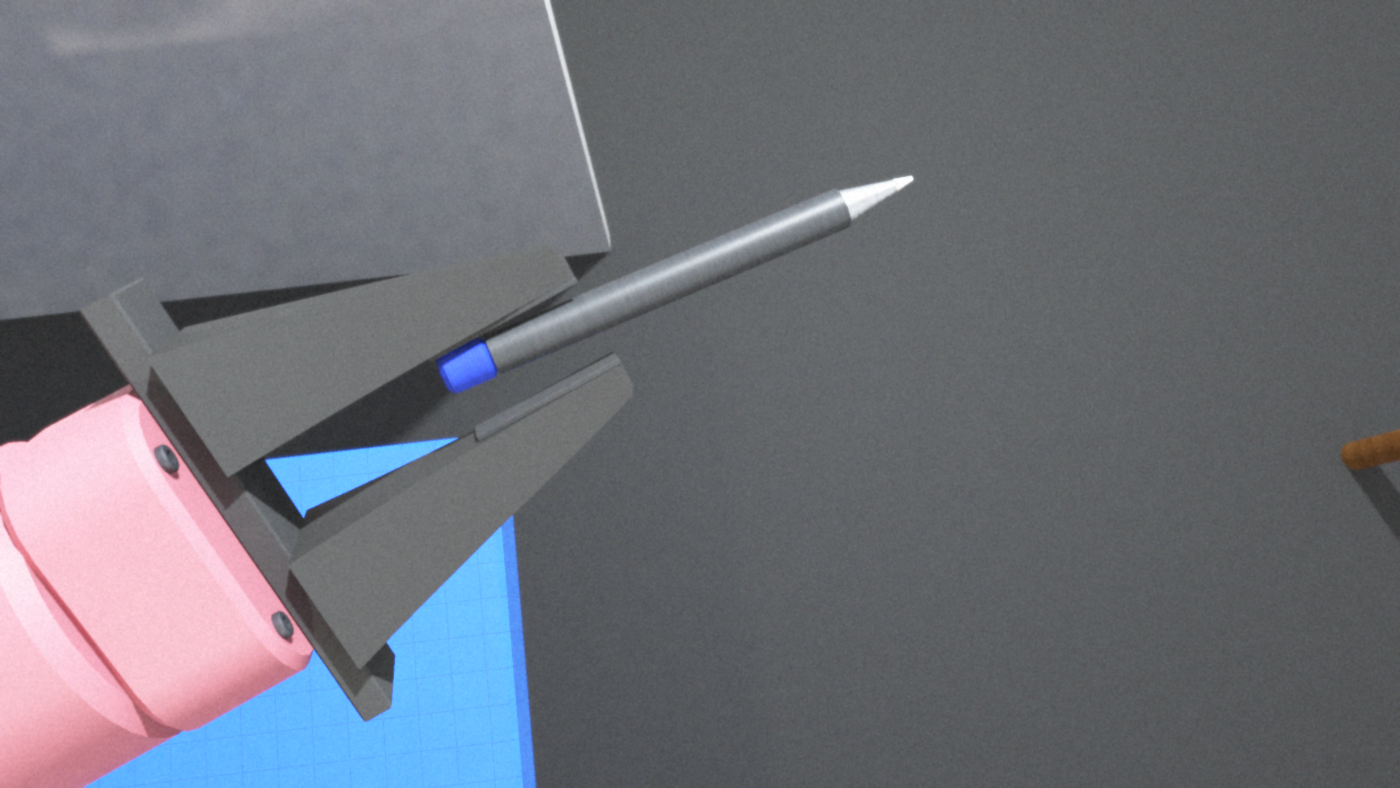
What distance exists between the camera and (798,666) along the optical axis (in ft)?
3.616

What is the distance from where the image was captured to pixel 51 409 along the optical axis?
1.154 meters

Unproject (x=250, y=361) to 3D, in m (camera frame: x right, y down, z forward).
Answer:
(-0.075, -0.005, 0.189)

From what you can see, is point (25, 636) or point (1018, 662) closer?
point (25, 636)

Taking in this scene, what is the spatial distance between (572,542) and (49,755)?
949 mm

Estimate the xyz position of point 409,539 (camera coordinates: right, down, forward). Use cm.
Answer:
(-5.2, 2.6, 20.4)

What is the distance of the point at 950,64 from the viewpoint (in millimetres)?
1219

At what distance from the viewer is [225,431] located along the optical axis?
7.41 inches

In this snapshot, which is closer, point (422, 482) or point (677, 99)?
point (422, 482)

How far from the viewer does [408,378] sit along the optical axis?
3.799 ft

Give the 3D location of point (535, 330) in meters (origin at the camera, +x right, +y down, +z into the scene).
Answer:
(-0.030, -0.012, 0.206)

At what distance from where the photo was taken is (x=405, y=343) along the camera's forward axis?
19.9cm

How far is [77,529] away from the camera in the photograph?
0.177 metres

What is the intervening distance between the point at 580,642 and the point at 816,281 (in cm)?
43.5

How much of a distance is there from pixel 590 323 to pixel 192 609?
8.2cm

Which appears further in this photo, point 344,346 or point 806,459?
point 806,459

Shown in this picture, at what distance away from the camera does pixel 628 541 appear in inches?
44.32

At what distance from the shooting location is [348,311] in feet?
0.639

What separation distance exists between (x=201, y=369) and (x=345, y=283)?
1038 mm

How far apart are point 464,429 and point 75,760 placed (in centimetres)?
97.2

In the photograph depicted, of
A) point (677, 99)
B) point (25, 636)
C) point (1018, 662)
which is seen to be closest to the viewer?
point (25, 636)

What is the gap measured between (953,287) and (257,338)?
1.044 m

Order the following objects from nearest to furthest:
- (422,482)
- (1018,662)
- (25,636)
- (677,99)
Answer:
(25,636) → (422,482) → (1018,662) → (677,99)
